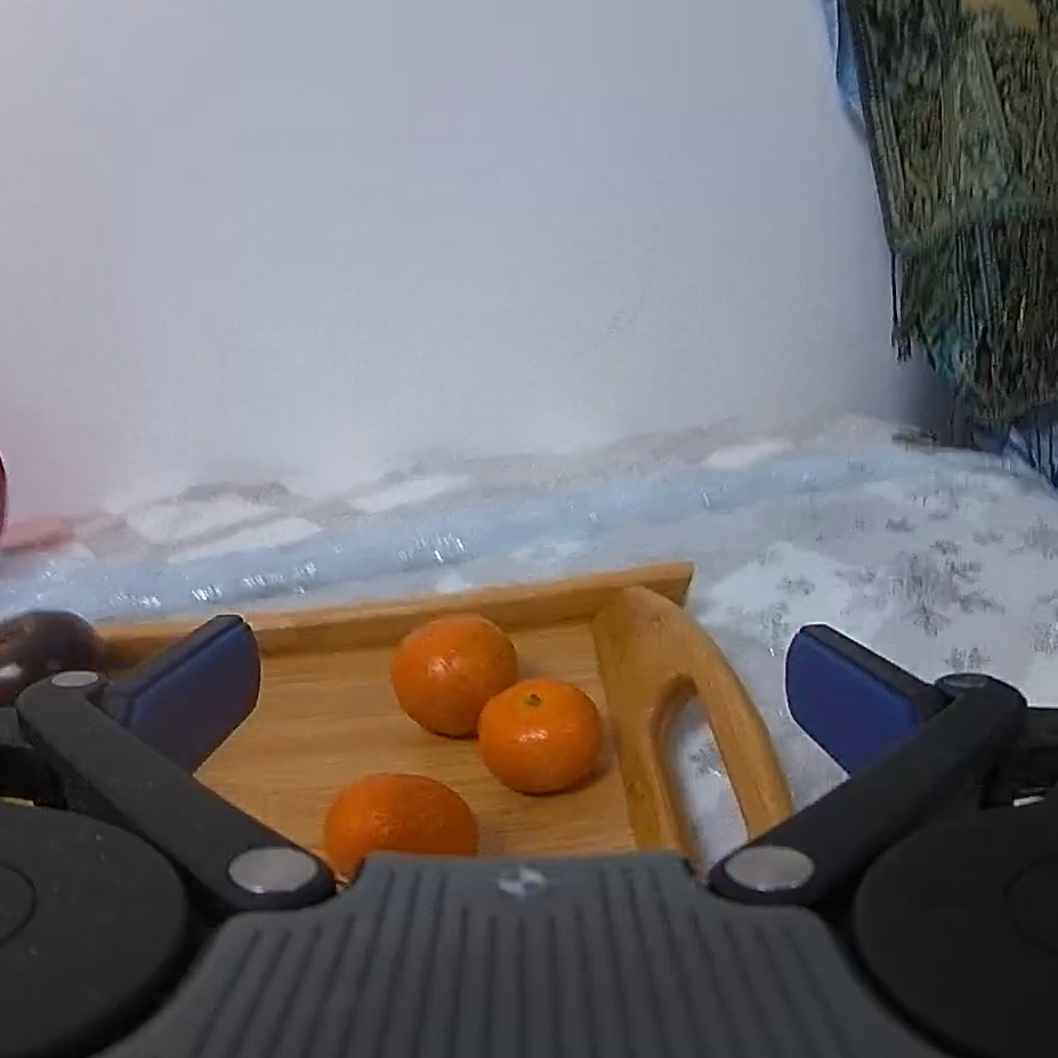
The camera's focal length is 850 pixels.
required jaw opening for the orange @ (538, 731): 3.7 cm
